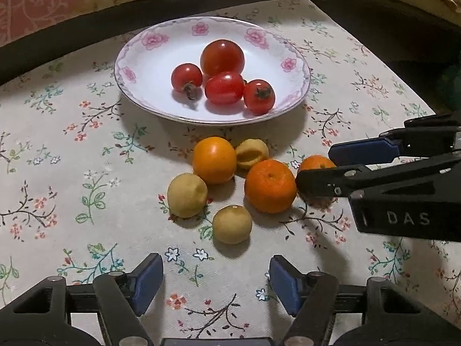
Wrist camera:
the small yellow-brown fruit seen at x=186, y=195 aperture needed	3 cm.
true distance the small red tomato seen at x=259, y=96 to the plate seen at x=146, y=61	13 cm.
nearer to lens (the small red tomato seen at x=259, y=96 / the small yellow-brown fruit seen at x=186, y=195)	The small yellow-brown fruit.
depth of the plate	26 cm.
